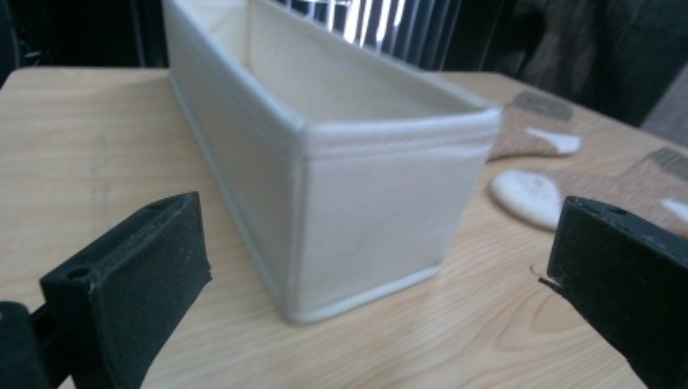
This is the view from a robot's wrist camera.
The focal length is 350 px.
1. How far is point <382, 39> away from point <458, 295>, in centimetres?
152.1 cm
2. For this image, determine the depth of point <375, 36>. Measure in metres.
1.524 m
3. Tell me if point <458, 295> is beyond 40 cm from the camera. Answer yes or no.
No
